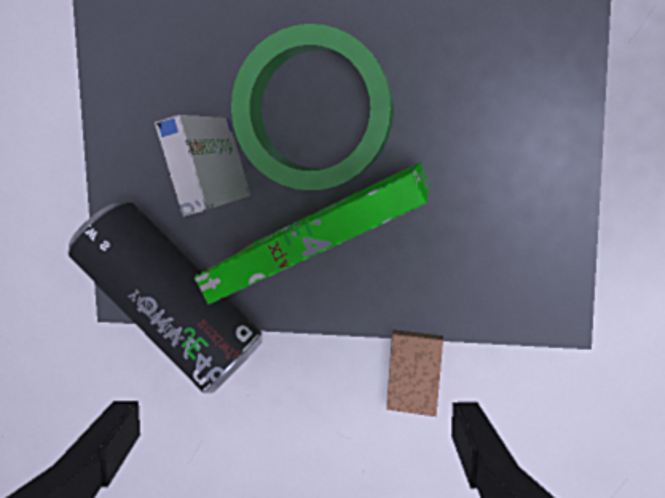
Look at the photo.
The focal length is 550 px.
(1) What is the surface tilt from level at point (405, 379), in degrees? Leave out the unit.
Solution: 0
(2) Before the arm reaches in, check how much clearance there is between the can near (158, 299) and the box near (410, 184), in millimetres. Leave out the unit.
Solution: 30
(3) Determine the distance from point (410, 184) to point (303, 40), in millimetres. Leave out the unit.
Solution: 128
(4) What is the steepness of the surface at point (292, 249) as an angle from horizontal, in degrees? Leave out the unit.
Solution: 0
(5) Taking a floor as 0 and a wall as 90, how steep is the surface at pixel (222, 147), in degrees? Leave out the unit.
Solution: 90
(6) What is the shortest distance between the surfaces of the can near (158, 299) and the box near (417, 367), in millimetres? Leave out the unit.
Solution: 86
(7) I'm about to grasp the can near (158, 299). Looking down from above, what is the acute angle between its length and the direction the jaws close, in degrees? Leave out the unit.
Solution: 43
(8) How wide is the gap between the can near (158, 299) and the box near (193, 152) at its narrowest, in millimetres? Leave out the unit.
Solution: 43
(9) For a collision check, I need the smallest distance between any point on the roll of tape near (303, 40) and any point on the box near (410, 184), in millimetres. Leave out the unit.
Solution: 10
